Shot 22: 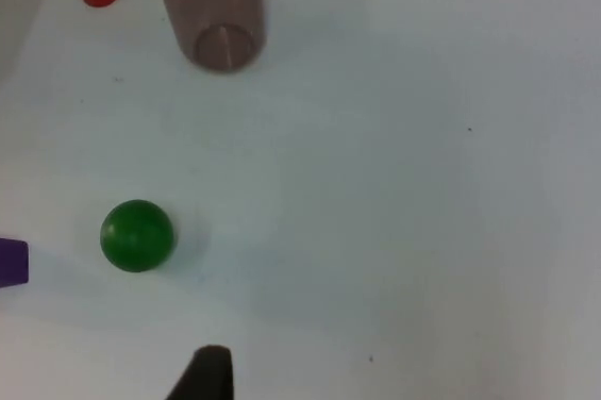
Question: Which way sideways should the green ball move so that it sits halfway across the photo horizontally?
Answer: Right

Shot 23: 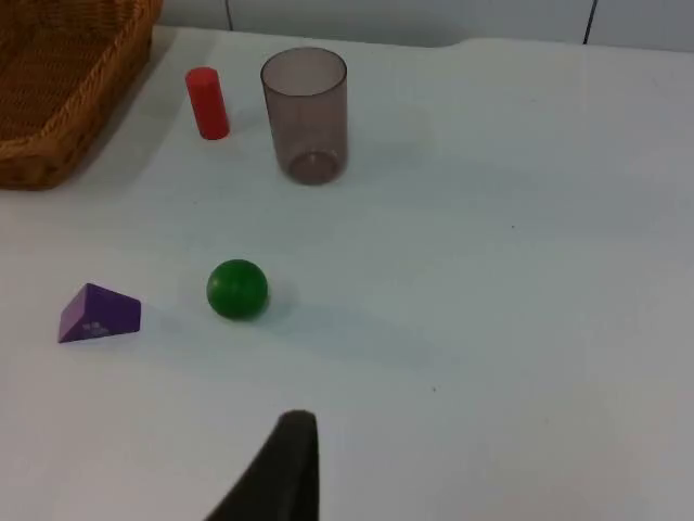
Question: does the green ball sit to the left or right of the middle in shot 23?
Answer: Left

